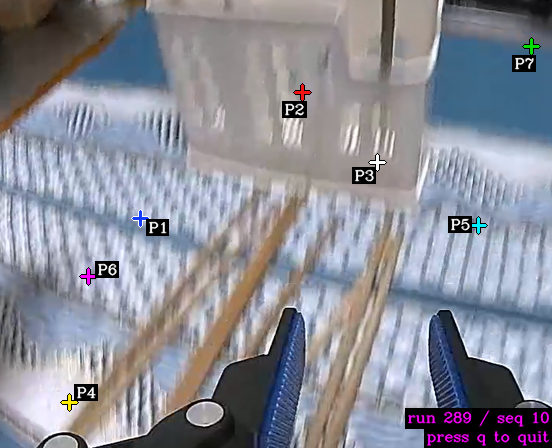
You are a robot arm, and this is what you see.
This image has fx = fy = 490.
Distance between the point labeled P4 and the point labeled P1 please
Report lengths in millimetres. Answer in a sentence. Measured in 3D, the distance from the point labeled P4 to the point labeled P1 is 150 millimetres.
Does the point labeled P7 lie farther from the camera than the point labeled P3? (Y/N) Y
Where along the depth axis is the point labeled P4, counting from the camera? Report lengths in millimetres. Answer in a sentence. Looking through the camera, the point labeled P4 is about 269 millimetres away.
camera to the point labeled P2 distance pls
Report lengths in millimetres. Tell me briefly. The point labeled P2 sits 297 millimetres from the camera.
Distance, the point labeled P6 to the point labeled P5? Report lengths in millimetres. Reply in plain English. Straight-line distance, the point labeled P6 to the point labeled P5: 278 millimetres.
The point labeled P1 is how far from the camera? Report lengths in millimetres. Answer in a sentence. The z-distance from the camera to the point labeled P1 is 364 millimetres.
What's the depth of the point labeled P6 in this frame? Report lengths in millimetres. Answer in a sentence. The camera is separated from the point labeled P6 by 335 millimetres.
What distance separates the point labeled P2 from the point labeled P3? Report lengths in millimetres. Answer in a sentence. The actual distance between the point labeled P2 and the point labeled P3 is close to 70 millimetres.
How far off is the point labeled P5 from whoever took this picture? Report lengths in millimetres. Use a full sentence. The camera's distance to the point labeled P5 comes out to 311 millimetres.
